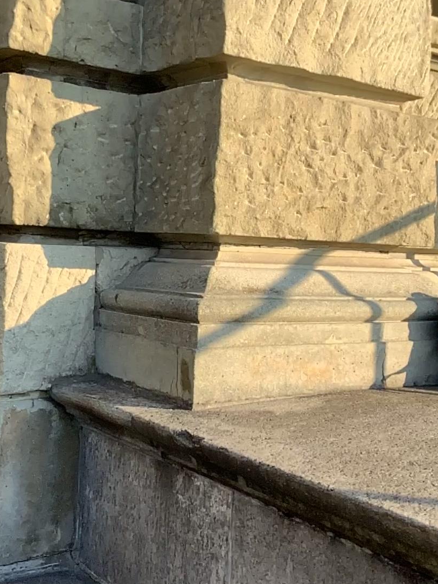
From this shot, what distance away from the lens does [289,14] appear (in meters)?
2.54

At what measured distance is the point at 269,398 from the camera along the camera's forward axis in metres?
2.36

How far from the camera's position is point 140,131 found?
8.81ft

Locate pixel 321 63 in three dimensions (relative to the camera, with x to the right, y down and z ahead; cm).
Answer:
(32, -70, 262)

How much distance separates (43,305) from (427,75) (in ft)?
5.11

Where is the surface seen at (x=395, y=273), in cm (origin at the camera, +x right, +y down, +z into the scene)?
(59, -6, 289)

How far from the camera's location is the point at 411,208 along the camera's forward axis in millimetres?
2949

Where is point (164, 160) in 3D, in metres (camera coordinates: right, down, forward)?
(-0.17, -0.41, 2.65)

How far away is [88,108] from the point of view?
2.67 metres

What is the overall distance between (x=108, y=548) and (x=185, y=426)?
0.74 metres

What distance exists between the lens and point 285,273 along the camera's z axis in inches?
101

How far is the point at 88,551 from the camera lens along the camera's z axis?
2.73m

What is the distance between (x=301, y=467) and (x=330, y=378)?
0.79 meters

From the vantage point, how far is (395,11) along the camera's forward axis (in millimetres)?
2849

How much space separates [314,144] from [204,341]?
738 mm

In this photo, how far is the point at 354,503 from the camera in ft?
5.20
